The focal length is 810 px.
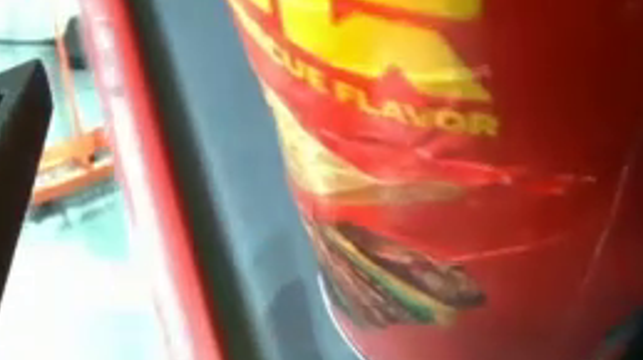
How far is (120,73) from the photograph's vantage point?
22.0 centimetres

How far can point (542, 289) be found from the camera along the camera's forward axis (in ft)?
0.361

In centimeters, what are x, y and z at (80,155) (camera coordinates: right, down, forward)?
(-34.8, -3.9, 118.4)

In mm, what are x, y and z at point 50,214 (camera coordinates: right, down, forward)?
(-410, 50, 1247)

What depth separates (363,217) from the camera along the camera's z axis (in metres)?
0.103

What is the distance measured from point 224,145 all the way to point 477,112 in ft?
0.472

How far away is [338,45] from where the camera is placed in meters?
0.071

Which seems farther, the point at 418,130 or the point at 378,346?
the point at 378,346

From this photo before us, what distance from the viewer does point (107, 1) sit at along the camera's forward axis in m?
0.231

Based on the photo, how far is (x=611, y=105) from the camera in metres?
0.070

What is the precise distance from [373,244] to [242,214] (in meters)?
0.093

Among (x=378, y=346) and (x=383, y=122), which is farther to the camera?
(x=378, y=346)

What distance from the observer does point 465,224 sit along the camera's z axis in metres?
0.094

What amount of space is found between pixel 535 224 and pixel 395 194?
0.016 m

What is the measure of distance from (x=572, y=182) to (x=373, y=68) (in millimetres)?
26

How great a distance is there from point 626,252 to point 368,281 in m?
0.038

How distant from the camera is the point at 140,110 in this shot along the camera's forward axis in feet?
0.704

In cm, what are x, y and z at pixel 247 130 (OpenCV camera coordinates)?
(-1.9, -1.3, 21.1)

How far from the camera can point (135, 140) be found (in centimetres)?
21.3

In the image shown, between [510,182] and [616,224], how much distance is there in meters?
0.021
